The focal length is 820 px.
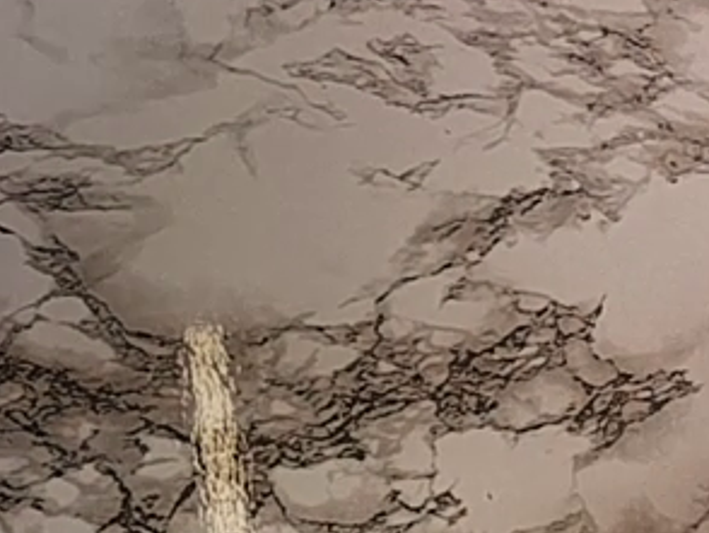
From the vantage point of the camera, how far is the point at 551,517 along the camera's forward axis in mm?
286

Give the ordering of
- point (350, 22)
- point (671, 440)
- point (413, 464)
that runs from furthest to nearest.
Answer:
point (350, 22), point (671, 440), point (413, 464)

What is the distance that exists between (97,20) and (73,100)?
42 mm

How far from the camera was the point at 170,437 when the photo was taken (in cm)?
26.2

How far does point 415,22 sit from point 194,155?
5.05 inches

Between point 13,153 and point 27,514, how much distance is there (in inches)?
5.28

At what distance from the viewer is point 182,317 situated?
0.279 metres

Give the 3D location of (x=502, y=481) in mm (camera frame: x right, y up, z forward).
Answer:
(54, -78, 287)

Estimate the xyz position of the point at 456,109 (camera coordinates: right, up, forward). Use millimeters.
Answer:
(45, 68, 349)

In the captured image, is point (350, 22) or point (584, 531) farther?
point (350, 22)

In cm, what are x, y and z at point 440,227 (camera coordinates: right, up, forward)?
(3.4, 1.5, 32.2)

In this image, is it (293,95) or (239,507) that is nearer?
(239,507)

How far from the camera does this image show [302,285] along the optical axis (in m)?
0.296

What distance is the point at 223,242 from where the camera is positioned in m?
0.295

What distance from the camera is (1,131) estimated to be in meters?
0.288

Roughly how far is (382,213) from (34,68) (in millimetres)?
151

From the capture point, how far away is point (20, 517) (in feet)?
0.779

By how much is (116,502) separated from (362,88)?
19.5 centimetres

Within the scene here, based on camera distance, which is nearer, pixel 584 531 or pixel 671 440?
pixel 584 531

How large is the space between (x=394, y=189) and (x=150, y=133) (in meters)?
0.098

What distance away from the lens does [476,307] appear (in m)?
0.312

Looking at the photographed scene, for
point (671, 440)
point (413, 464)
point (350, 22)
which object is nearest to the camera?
point (413, 464)

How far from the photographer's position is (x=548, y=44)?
38.2cm
